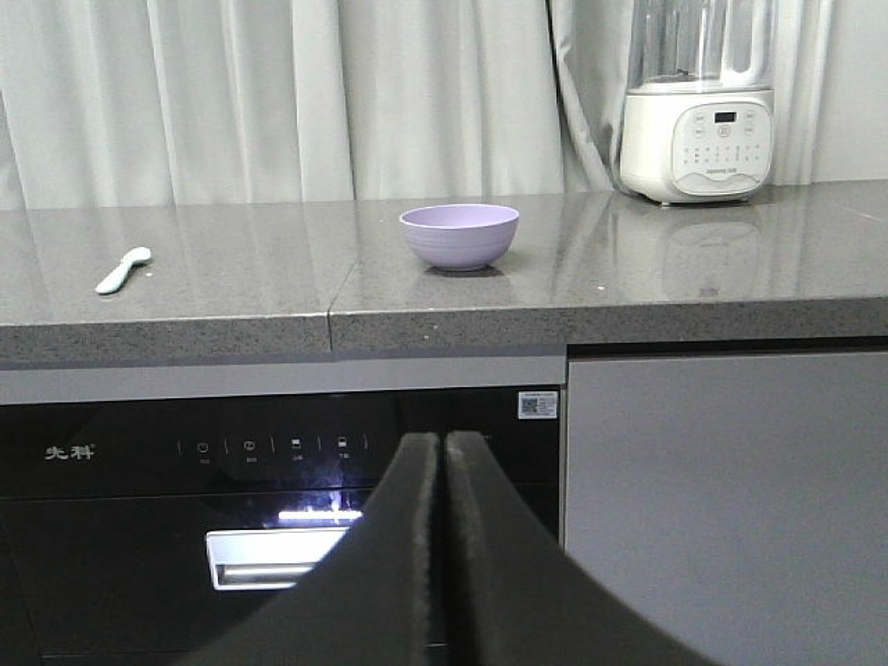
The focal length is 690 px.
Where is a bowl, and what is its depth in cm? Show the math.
Location: (458, 236)
Edges: (405, 237), (512, 237)
Apparent span = 512 - 405 = 107 px
Physical span ≈ 11.5 cm
Distance = focal length · physical span / apparent span = 690 · 11.5 / 107 = 74.2 cm
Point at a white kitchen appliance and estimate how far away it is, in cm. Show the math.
Location: (698, 125)
Edges: (626, 100), (771, 103)
Apparent span = √((771 - 626)² + (103 - 100)²) = 145 px
Physical span ≈ 20.9 cm
Distance = focal length · physical span / apparent span = 690 · 20.9 / 145 = 99.5 cm
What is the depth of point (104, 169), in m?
1.259
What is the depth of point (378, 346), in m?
0.658
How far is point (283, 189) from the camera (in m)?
1.263
